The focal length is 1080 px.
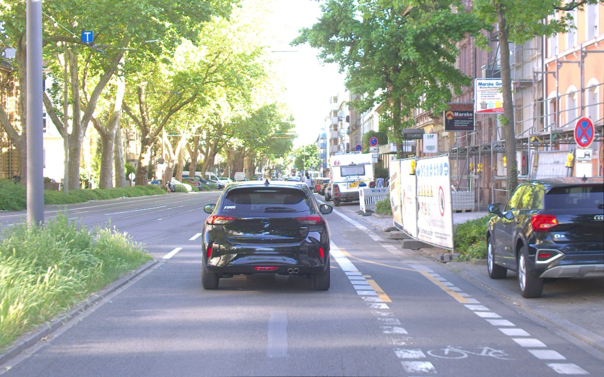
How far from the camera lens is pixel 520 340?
1041 cm

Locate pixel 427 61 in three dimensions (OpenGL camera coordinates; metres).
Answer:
(4.47, 4.30, -37.89)

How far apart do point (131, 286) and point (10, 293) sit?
4.21 meters

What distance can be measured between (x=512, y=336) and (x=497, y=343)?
0.55 m

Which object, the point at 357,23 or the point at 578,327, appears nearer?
the point at 578,327

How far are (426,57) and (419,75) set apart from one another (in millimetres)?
2590

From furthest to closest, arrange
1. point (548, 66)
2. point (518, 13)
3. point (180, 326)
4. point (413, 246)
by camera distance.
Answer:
point (548, 66), point (413, 246), point (518, 13), point (180, 326)

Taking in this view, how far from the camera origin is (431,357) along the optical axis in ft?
30.4

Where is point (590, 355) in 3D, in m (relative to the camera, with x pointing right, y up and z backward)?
(2.62, -1.53, -9.70)

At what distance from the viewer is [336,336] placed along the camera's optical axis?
10.4 m

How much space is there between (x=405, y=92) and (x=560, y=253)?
26.7m

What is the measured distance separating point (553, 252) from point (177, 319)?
4717 mm

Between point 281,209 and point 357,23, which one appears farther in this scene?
point 357,23

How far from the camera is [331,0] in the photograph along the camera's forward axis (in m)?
41.1

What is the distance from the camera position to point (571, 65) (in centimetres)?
3376

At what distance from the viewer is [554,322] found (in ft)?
39.4

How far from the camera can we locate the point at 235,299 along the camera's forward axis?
1327 centimetres

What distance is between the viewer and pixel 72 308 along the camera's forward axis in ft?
37.9

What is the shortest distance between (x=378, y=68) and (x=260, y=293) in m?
26.4

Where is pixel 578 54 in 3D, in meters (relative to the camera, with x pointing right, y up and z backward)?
(8.45, 3.92, -32.73)

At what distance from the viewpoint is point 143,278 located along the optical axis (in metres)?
15.7

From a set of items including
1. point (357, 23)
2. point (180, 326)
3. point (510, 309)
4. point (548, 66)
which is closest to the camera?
point (180, 326)

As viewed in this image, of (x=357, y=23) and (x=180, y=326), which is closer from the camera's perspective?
(x=180, y=326)
